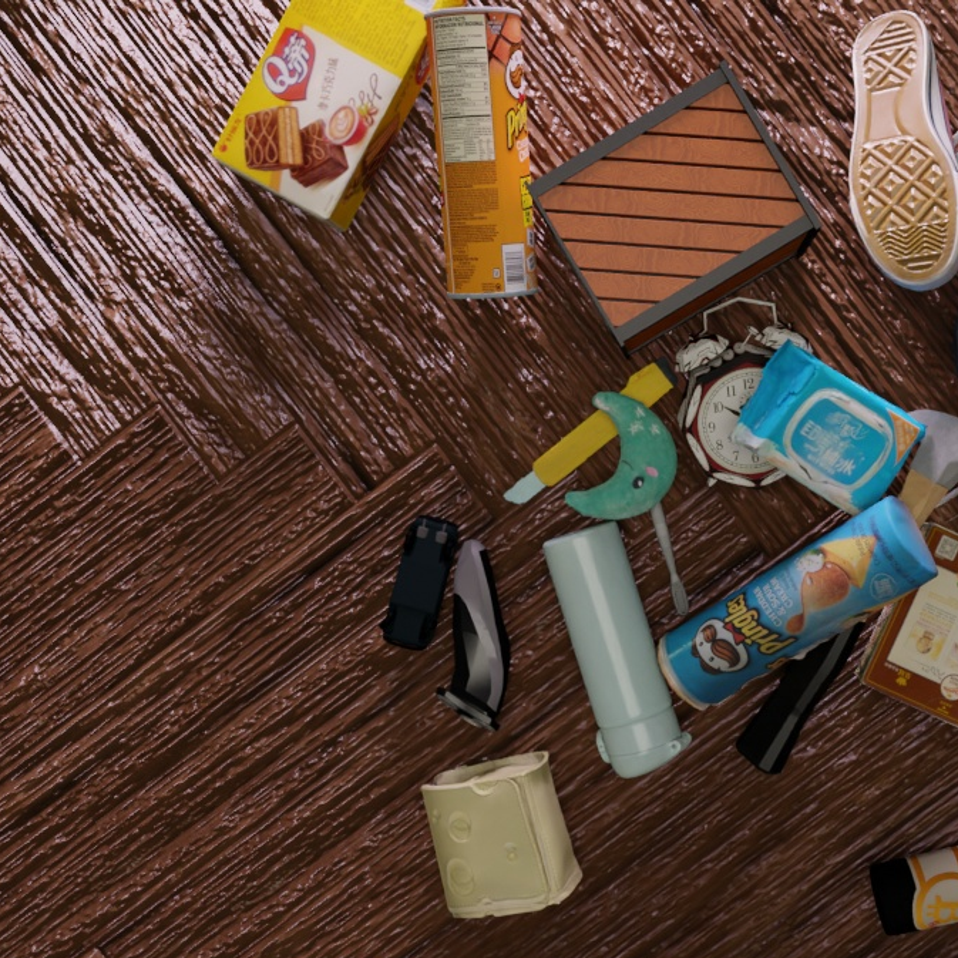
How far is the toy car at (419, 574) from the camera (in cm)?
109.1
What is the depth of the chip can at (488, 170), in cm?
103.5
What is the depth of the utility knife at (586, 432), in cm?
109.3
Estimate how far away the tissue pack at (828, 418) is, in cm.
101.3
